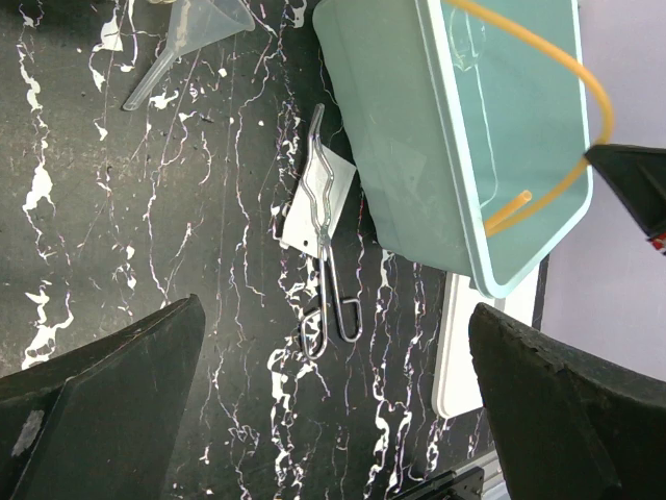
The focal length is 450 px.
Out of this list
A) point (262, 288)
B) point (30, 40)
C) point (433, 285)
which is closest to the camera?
point (30, 40)

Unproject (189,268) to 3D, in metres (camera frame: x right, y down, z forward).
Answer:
(-0.111, 0.014, 0.350)

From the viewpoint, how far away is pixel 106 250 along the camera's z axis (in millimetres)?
311

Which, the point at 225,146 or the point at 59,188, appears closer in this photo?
the point at 59,188

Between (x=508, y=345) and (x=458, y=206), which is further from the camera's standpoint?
(x=458, y=206)

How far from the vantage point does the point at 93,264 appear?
306 millimetres

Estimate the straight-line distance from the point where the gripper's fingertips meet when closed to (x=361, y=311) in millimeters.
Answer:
331

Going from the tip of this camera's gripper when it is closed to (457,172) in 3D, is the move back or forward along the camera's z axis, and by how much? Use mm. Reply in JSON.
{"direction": "forward", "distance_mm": 175}

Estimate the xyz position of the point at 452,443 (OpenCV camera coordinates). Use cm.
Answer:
(16.7, 26.9, 61.9)

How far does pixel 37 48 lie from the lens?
27.3cm

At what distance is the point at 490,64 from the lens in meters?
0.474

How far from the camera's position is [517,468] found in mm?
107

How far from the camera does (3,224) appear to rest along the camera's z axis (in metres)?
0.272

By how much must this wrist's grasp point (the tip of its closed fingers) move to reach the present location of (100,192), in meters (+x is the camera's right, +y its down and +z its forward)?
(-0.156, -0.058, 0.155)

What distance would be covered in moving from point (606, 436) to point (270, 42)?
37.5cm

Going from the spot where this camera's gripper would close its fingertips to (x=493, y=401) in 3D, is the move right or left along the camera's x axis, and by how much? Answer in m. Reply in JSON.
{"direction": "right", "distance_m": 0.045}

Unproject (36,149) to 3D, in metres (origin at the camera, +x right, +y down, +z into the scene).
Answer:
(-0.183, -0.062, 0.279)

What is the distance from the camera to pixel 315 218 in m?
0.414

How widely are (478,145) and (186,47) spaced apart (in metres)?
0.343

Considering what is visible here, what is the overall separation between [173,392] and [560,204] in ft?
1.484

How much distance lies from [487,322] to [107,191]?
0.897 ft

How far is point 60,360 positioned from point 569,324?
2.660 feet

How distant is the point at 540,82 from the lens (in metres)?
0.447

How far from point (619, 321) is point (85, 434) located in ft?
2.603

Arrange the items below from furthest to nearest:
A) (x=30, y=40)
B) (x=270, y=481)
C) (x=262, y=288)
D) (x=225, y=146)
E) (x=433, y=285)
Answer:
(x=433, y=285), (x=270, y=481), (x=262, y=288), (x=225, y=146), (x=30, y=40)

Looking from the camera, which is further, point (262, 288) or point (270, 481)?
point (270, 481)

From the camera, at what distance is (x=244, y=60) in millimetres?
359
